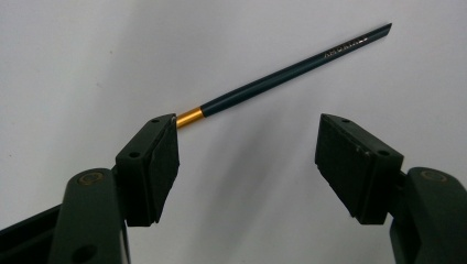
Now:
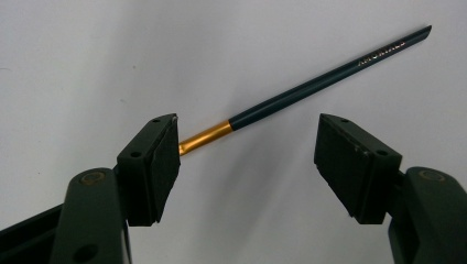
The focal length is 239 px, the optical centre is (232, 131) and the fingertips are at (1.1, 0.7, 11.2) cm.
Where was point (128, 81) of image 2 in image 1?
[107, 67]
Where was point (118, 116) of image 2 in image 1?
[97, 102]
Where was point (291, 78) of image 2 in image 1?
[262, 68]
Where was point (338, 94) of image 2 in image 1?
[306, 84]
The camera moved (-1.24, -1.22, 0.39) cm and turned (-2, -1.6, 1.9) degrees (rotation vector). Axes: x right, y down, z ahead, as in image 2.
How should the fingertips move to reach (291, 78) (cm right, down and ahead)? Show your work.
In image 1: (262, 68)
Lens distortion: small
With the camera's turn undone = (262, 68) rotated by (2, 1.6, -1.9) degrees = (267, 58)
Parallax in x = 267 − 291 = -24 px
Pixels from centre = 267 − 232 = 35 px
Depth = (focal length × move right − pixels from centre × move ahead) / parallax = (239 × (-1.24) − 35 × 0.39) / (-24) = (-296.36 − 13.65) / (-24) = -310.01 / (-24) = 12.9 cm
Right of the camera = (x − centre x) × depth / focal length = (291 − 232) × 12.9 / 239 = 3.2 cm
Down from the camera = (y − centre y) × depth / focal length = (78 − 131) × 12.9 / 239 = -2.9 cm
From the fingertips = (right, down, depth) − fingertips = (3.2, -2.9, 12.9) − (1.1, 0.7, 11.2) = (2.1, -3.6, 1.7) cm
Between the fingers? no
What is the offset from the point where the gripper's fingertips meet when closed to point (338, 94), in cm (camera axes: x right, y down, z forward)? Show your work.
In image 1: (306, 84)
Lens distortion: small
With the camera's turn undone = (306, 84) rotated by (2, 1.6, -1.9) degrees = (312, 72)
Parallax in x = 312 − 338 = -26 px
Pixels from centre = 312 − 232 = 80 px
Depth = (focal length × move right − pixels from centre × move ahead) / parallax = (239 × (-1.24) − 80 × 0.39) / (-26) = (-296.36 − 31.2) / (-26) = -327.56 / (-26) = 12.6 cm
Right of the camera = (x − centre x) × depth / focal length = (338 − 232) × 12.6 / 239 = 5.6 cm
Down from the camera = (y − centre y) × depth / focal length = (94 − 131) × 12.6 / 239 = -2.0 cm
From the fingertips = (right, down, depth) − fingertips = (5.6, -2.0, 12.6) − (1.1, 0.7, 11.2) = (4.5, -2.7, 1.4) cm
Between the fingers? no
